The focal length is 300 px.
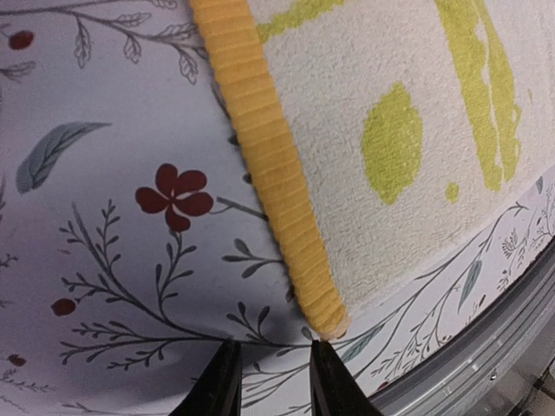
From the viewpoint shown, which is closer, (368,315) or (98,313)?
(98,313)

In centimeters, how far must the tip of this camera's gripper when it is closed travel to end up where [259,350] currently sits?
0.8

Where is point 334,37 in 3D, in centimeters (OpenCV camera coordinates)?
(1.8, -5.1, 7.9)

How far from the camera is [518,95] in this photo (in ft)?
0.399

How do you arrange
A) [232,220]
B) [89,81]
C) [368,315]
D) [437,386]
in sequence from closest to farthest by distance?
[89,81], [232,220], [368,315], [437,386]

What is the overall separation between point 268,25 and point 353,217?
66 millimetres

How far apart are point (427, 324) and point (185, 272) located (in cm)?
12.7

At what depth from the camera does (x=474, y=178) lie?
4.65 inches

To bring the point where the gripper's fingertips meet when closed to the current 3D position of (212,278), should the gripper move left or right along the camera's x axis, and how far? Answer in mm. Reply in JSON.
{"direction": "left", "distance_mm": 19}

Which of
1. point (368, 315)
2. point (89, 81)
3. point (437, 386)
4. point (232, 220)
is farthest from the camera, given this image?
point (437, 386)

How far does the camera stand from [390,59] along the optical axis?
0.286 ft

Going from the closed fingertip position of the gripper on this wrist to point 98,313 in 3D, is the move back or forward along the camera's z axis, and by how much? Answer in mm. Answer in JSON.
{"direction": "back", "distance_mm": 19}

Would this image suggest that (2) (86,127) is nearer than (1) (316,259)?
Yes

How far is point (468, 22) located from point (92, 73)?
0.477 feet

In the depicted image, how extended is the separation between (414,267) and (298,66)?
9.3cm

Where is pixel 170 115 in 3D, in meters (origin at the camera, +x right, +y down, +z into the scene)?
(-0.027, -0.023, 0.071)

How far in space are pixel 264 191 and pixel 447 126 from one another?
80 millimetres

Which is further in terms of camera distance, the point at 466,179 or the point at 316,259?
the point at 466,179

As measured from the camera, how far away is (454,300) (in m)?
0.138

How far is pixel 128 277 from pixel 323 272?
0.062 m

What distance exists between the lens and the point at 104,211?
70 millimetres

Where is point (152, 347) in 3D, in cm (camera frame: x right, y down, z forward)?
(-4.0, 4.7, 8.4)

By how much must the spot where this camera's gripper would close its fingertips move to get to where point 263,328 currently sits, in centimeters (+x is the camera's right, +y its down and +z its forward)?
(-0.4, -0.9, 0.3)

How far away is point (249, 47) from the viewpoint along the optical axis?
71 millimetres

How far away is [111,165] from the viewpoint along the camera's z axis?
0.068 metres

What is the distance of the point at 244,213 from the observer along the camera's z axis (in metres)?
0.084

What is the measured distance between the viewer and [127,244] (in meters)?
0.074
